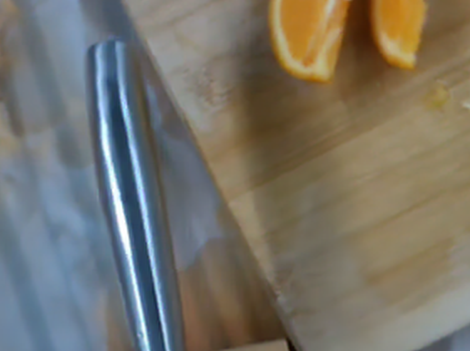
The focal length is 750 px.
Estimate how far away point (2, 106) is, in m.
0.355
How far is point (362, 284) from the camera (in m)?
0.337
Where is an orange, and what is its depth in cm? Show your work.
Pixel: (305, 32)
Edge pixels: (271, 28), (343, 28)
Apparent size = 343 − 271 = 72 px
Real size ≈ 3.1 cm
Depth = focal length × real size ÷ apparent size = 750 × 3.1 ÷ 72 = 32.3 cm
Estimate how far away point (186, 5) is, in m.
0.335
